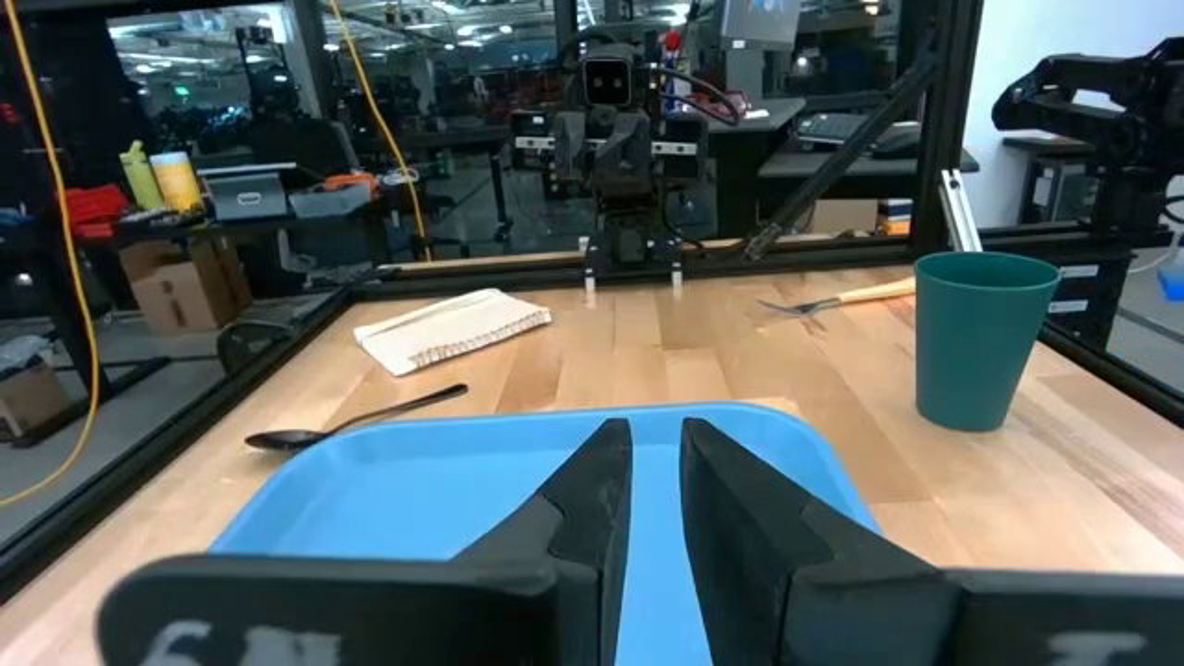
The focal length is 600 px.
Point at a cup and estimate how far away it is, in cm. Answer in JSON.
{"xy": [959, 302], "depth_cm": 38.3}
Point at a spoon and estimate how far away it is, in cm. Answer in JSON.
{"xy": [278, 441], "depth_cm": 44.6}
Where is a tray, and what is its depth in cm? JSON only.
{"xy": [396, 491], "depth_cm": 40.0}
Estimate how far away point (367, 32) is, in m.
3.461
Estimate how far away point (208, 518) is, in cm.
38.5
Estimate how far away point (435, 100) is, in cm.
360.6
